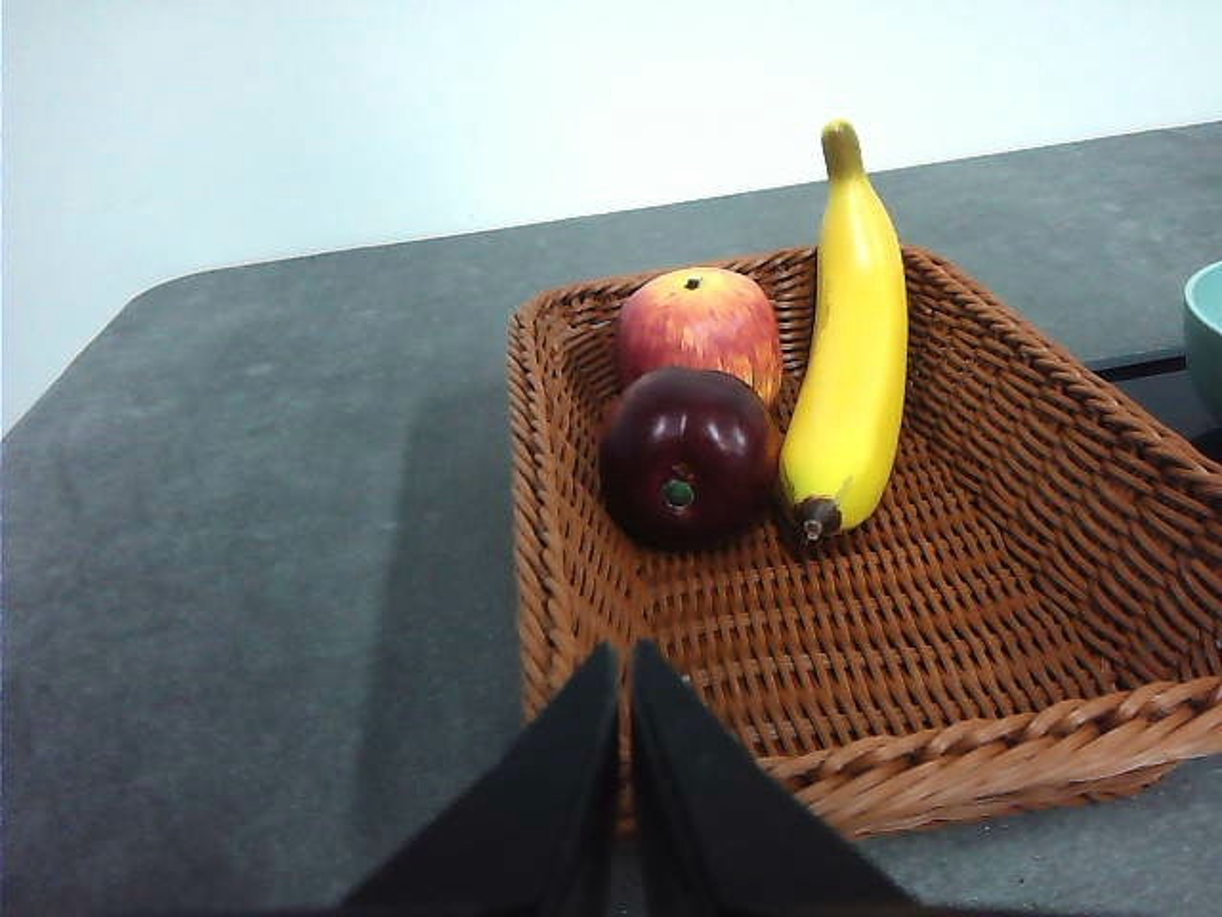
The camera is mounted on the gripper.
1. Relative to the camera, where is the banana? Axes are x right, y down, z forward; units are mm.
(75, -7, 299)
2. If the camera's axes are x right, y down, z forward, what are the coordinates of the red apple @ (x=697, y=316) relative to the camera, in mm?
(28, -56, 338)
